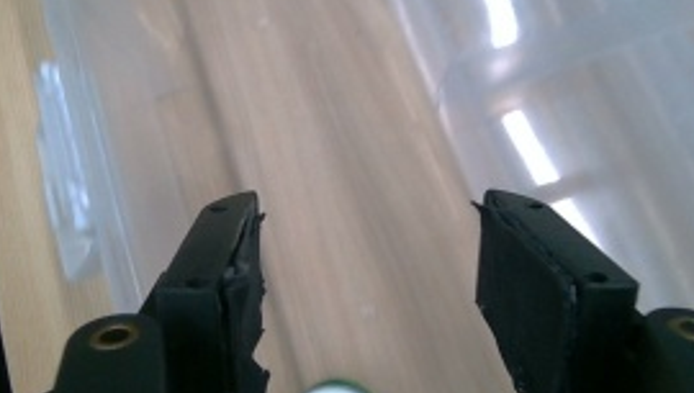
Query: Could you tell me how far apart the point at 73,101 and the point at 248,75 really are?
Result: 5 inches.
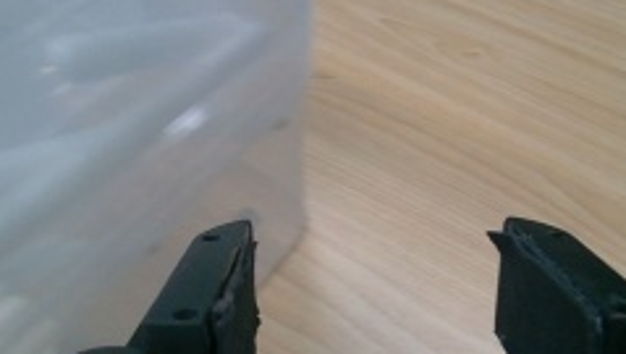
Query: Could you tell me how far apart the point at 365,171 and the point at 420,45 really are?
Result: 4 inches.
